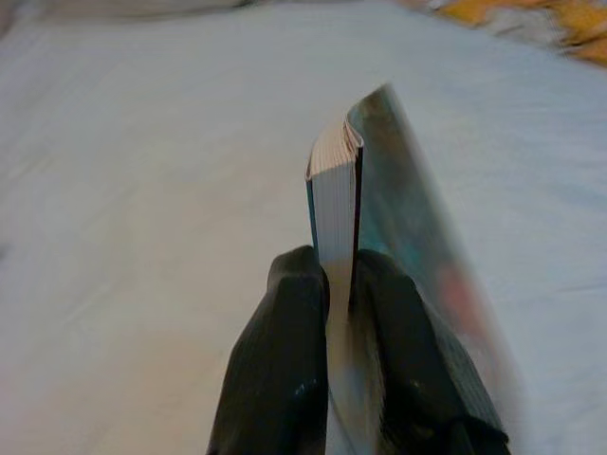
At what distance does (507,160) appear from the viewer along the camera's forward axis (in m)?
0.48

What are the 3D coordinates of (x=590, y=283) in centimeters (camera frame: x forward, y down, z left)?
(33.6, 5.1, -25.0)

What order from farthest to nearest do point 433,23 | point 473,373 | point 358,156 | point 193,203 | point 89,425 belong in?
point 433,23 → point 193,203 → point 89,425 → point 358,156 → point 473,373

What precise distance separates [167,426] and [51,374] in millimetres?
100

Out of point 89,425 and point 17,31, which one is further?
point 17,31

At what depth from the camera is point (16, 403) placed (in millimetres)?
262

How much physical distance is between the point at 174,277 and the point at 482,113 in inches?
19.22

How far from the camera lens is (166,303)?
1.070ft

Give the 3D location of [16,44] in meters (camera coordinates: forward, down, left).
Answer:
(0.859, -0.405, 0.644)

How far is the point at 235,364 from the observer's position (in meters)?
0.07

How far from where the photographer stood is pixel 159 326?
30.9 centimetres

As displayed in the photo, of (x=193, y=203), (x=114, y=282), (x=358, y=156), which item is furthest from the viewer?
(x=193, y=203)

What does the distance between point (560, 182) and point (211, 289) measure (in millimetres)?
406

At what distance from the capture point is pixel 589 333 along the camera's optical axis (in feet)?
0.98

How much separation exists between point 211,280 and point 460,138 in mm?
375

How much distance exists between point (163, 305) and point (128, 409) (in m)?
0.09

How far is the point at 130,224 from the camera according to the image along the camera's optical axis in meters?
0.40

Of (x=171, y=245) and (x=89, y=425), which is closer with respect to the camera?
(x=89, y=425)

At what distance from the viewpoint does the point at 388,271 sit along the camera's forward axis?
8.2 cm

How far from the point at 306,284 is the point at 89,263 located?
35.3 cm

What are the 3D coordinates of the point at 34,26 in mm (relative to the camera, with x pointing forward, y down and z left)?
(884, -459, 622)

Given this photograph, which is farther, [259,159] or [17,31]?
[17,31]

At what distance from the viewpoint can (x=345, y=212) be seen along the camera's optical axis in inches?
3.45
